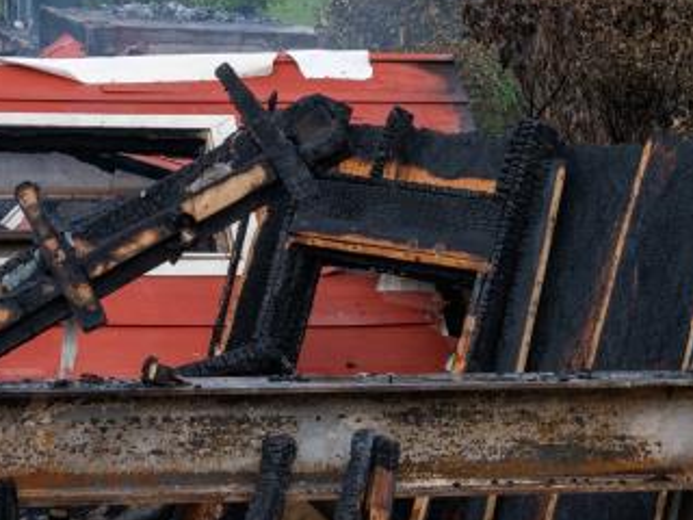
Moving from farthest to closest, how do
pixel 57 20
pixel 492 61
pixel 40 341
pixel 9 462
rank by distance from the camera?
pixel 57 20 → pixel 492 61 → pixel 40 341 → pixel 9 462

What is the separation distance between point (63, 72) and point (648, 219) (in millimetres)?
5625

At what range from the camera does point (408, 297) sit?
1447cm

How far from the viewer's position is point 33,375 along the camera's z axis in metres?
13.6

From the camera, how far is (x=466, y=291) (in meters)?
12.8

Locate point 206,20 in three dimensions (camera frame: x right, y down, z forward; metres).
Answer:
(-1.60, -2.74, 38.78)

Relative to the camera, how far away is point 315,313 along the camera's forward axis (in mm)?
14137

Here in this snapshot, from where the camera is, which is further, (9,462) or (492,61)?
(492,61)

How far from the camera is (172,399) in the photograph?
925 cm

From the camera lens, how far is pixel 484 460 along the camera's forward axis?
959cm

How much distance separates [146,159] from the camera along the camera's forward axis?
1846 cm

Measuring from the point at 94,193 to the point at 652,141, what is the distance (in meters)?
9.26

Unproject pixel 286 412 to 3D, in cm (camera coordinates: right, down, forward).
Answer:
(-16, 42, 936)

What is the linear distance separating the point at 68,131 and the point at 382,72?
5.57 ft

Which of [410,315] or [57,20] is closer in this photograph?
[410,315]

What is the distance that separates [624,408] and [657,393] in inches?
4.2

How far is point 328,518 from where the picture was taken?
38.1 ft

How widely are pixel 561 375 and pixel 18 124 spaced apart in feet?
20.4

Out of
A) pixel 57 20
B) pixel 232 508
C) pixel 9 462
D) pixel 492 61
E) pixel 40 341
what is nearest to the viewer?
pixel 9 462

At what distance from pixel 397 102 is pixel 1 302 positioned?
654 cm

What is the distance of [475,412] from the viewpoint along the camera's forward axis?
9536mm

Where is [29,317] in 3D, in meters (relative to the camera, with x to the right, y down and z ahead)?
(-0.90, 0.16, 9.64)

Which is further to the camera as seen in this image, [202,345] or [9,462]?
[202,345]
